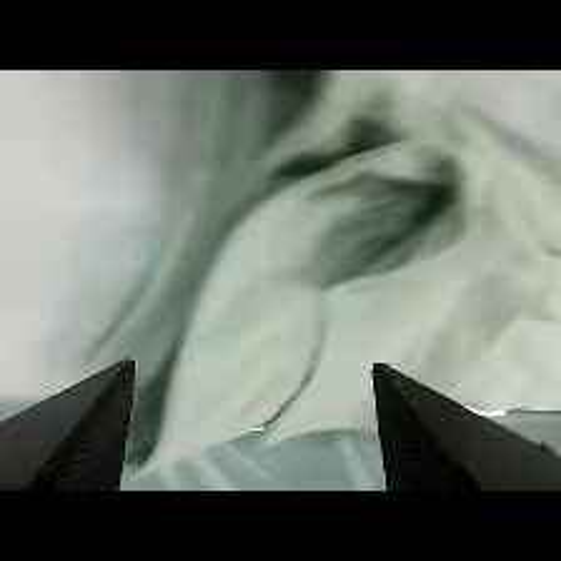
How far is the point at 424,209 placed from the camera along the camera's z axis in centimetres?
30.5

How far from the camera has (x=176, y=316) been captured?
24.9cm

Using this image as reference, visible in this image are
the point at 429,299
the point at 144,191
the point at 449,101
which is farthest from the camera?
the point at 429,299

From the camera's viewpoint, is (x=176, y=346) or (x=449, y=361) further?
(x=449, y=361)

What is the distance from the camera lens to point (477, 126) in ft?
0.981

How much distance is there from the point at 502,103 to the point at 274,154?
13.7 centimetres

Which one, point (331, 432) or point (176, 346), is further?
point (331, 432)

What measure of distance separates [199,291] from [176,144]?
0.210ft

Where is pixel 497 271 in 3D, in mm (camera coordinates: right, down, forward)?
(147, -12, 375)

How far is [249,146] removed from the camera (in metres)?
0.229

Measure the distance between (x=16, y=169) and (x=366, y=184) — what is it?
152mm

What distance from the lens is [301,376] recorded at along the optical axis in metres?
0.315

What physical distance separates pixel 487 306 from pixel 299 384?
0.150 metres

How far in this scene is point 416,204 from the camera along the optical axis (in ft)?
0.986

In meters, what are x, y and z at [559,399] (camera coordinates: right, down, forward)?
(0.267, 0.098, 0.539)

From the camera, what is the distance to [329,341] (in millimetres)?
314

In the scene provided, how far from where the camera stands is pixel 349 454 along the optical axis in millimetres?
382

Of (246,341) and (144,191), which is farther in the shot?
(246,341)

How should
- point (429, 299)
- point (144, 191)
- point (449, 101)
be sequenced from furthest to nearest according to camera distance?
point (429, 299)
point (449, 101)
point (144, 191)

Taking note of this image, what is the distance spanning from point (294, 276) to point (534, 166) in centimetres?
17.0

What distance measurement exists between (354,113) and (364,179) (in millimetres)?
32

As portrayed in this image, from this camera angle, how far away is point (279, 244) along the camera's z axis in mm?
262

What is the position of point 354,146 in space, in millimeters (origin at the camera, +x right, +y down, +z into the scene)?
(40, -62, 259)
